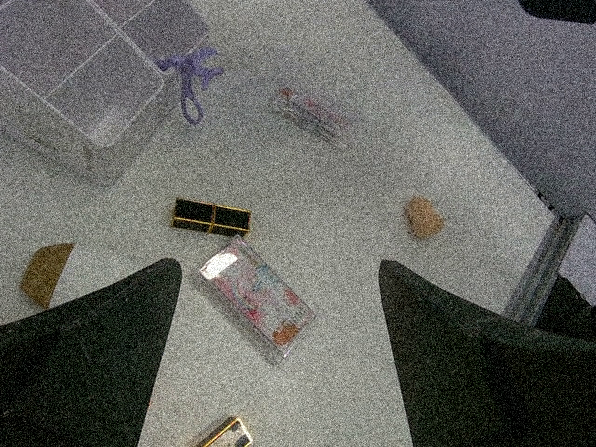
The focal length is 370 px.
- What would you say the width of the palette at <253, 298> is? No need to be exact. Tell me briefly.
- Approximately 0.06 meters.
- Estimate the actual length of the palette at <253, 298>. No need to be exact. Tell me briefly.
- around 0.12 meters
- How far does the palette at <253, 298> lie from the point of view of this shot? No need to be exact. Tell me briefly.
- Roughly 0.35 meters.
